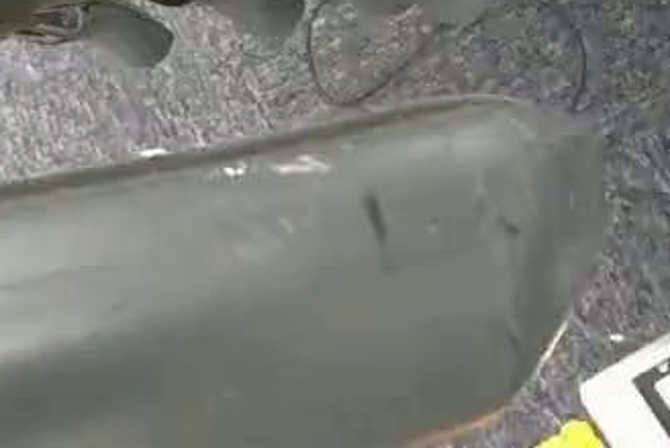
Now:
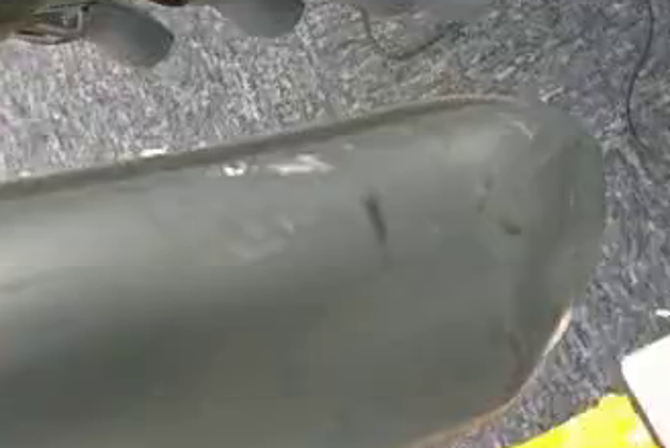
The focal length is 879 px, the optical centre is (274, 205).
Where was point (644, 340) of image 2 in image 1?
[600, 365]
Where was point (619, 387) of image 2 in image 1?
[580, 413]
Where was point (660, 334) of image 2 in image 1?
[615, 358]
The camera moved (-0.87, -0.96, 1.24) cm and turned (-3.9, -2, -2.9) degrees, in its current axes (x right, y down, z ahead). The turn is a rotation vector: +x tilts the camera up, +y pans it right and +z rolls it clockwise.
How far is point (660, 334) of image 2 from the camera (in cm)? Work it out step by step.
Same point in image 1: (615, 358)
Lens distortion: small
Corrected for the turn = (615, 358) rotated by (3.9, 2, 2.9) degrees = (640, 317)
Shift in x = 640 - 660 = -20 px
Pixels from centre = 640 - 274 = 366 px
Depth = (focal length * move right - pixels from centre * move ahead) / shift = (879 * (-0.87) - 366 * 1.24) / (-20) = (-764.73 - 453.84) / (-20) = -1218.57 / (-20) = 60.9 cm
